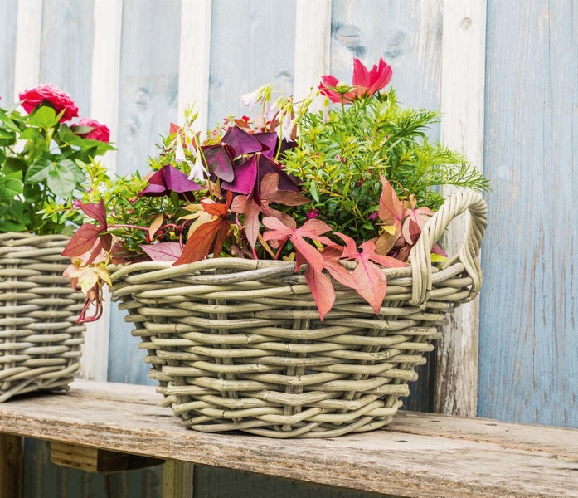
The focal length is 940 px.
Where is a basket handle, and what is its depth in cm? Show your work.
Position in the image: (463, 252)
Edges: (416, 305), (478, 192)
Span in the image = √((478 - 416)² + (305 - 192)²) = 129 px
Physical span ≈ 12.8 cm
Distance = focal length × physical span / span in the image = 940 × 12.8 / 129 = 93.3 cm
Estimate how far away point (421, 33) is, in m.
1.24
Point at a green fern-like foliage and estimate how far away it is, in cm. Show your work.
Position in the image: (369, 156)
Edges: (286, 164), (465, 159)
Span in the image = √((465 - 286)² + (164 - 159)²) = 179 px
Physical span ≈ 18.5 cm
Distance = focal length × physical span / span in the image = 940 × 18.5 / 179 = 97.2 cm
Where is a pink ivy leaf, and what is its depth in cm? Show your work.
Position in the image: (366, 272)
Edges: (346, 235), (381, 307)
Span in the image = √((381 - 346)² + (307 - 235)²) = 80 px
Physical span ≈ 7.5 cm
Distance = focal length × physical span / span in the image = 940 × 7.5 / 80 = 88.1 cm
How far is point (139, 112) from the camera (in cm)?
143.6
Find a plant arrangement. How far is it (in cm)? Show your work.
Position in the image: (282, 192)
Edges: (76, 231), (464, 158)
Span in the image = √((464 - 76)² + (231 - 158)²) = 395 px
Physical span ≈ 40.2 cm
Distance = focal length × physical span / span in the image = 940 × 40.2 / 395 = 95.7 cm
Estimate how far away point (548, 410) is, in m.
1.15
